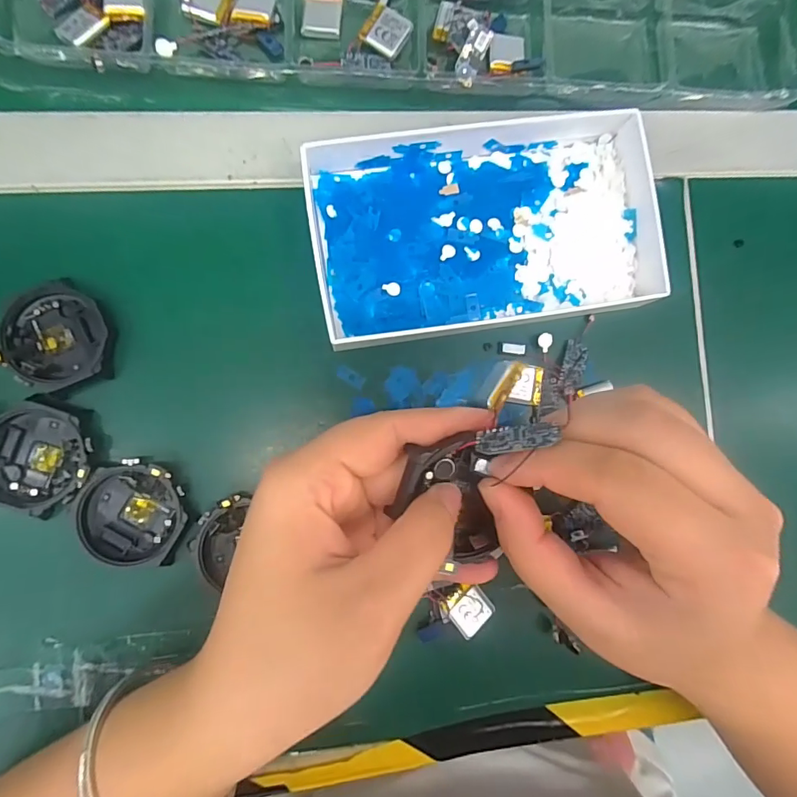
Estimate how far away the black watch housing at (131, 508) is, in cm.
22.1
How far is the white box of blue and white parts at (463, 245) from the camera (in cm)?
24.0
